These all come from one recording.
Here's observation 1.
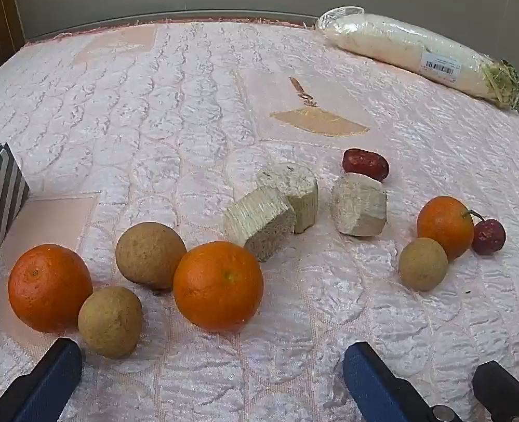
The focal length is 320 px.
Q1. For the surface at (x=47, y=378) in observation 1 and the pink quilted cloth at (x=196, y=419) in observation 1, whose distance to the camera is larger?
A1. Probably the pink quilted cloth at (x=196, y=419) in observation 1.

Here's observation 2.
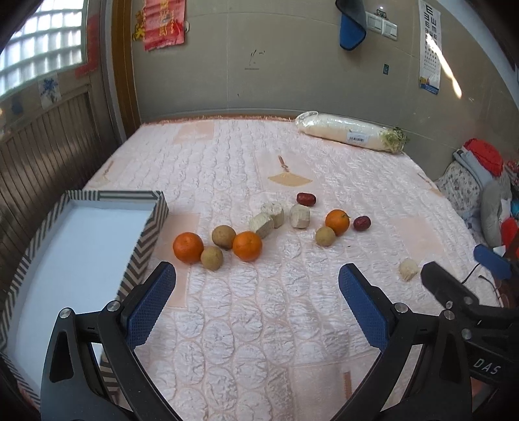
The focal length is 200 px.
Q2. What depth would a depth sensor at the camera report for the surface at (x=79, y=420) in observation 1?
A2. Its depth is about 3.1 inches.

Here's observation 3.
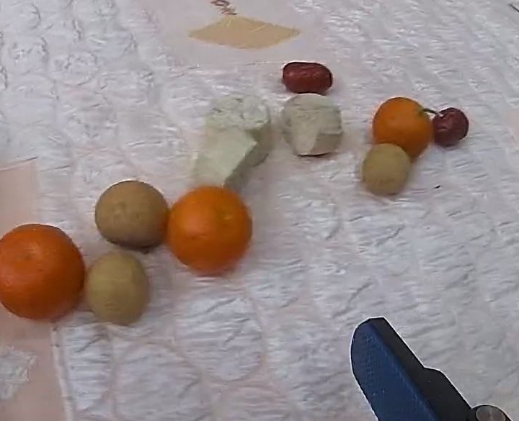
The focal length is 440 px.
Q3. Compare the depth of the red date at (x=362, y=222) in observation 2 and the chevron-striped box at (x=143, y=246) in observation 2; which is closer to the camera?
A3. The chevron-striped box, I think.

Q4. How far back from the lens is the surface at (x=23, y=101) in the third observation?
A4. The surface at (x=23, y=101) in the third observation sits about 8.1 inches away.

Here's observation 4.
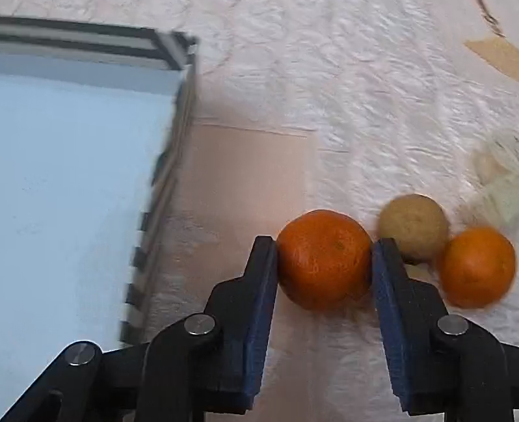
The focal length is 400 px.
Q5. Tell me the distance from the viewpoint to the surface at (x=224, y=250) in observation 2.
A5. It's 9.0 inches away.

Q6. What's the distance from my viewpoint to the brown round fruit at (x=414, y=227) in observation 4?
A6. It's roughly 5.3 inches from the lens.

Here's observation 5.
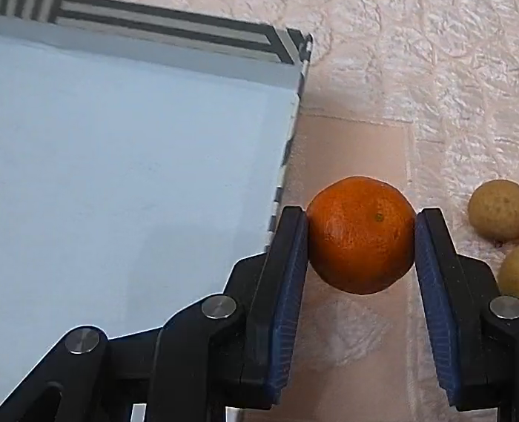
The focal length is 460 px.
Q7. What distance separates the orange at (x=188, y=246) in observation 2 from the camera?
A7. Somewhere near 7.8 inches.

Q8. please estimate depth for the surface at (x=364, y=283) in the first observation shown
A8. Maybe 5.4 inches.

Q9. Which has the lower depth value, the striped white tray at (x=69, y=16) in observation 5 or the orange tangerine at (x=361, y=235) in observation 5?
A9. the orange tangerine

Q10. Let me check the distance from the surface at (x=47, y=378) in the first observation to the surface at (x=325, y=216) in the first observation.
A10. Roughly 5.6 inches in a straight line.

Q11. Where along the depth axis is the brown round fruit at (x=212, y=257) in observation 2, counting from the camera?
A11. Depth: 7.8 inches.

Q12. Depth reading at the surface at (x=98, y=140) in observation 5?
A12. 7.7 inches or so.

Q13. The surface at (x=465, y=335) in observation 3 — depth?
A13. It's about 7.0 inches away.

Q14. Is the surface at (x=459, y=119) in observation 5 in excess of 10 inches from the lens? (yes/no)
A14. no

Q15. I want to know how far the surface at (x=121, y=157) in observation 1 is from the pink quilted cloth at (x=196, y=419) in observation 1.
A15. That's roughly 6.0 inches.

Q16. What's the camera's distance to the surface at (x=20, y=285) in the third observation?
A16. Maybe 5.0 inches.

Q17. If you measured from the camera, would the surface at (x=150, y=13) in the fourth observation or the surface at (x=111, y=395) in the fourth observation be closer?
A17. The surface at (x=111, y=395) in the fourth observation, I think.

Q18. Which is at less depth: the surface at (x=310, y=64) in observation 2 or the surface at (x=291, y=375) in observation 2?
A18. Should be the surface at (x=291, y=375) in observation 2.

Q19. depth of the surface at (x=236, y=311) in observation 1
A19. I'd estimate 4.0 inches.

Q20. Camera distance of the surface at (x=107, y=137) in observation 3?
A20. It's 8.0 inches away.

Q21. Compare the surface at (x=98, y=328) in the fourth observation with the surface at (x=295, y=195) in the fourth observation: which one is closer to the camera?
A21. Looks like the surface at (x=98, y=328) in the fourth observation.

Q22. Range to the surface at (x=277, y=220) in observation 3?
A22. About 7.6 inches from the camera.

